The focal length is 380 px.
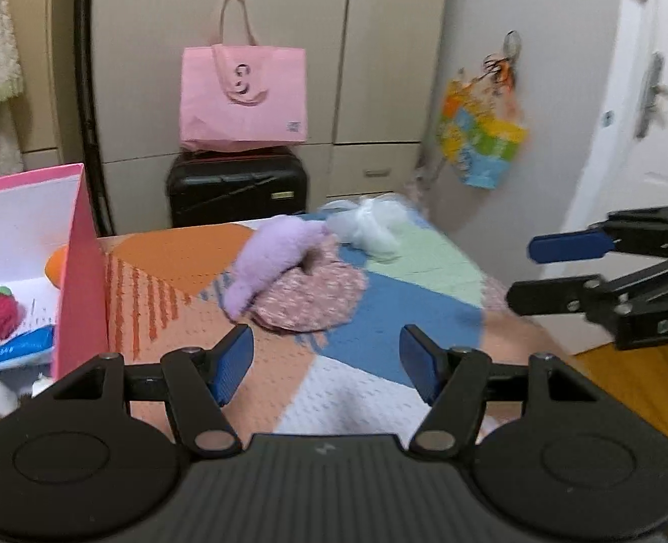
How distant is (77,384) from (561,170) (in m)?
0.90

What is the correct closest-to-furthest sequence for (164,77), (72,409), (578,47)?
(72,409), (578,47), (164,77)

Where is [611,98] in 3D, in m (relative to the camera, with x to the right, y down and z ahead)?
(0.585, -0.344, 0.561)

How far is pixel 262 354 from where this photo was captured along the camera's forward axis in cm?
26.9

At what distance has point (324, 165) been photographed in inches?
45.12

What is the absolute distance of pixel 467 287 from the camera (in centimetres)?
36.3

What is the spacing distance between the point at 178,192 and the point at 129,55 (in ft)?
1.29

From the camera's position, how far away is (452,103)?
36.08 inches

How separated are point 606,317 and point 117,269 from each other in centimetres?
37.3

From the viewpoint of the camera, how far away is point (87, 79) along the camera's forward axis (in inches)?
28.67

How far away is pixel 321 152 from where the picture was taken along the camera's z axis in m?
1.11

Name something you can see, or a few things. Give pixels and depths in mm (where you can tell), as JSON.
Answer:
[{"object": "colourful bag", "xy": [482, 135], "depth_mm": 806}, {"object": "box", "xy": [78, 256]}]

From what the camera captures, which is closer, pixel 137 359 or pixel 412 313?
pixel 137 359

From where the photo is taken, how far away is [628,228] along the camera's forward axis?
0.17 m

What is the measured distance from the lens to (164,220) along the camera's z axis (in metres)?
1.04

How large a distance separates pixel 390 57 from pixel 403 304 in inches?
37.57

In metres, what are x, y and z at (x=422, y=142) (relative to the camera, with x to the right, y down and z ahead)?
(0.313, -0.445, 1.236)
